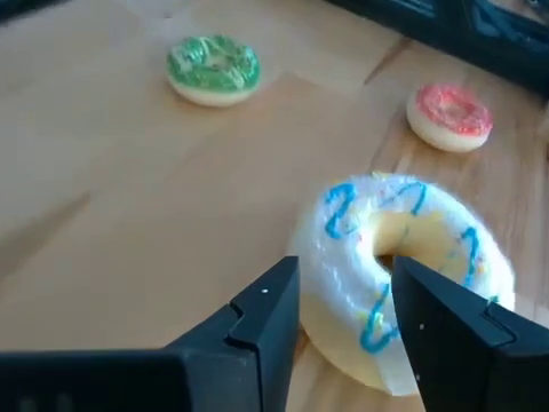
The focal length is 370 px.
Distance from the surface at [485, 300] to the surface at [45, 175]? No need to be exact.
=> Estimated: 167mm.
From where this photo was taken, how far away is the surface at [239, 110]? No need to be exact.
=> It's roughly 203mm from the lens.
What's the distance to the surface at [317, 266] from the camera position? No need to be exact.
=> That's 120mm.
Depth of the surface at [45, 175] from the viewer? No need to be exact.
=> It's 163mm away.
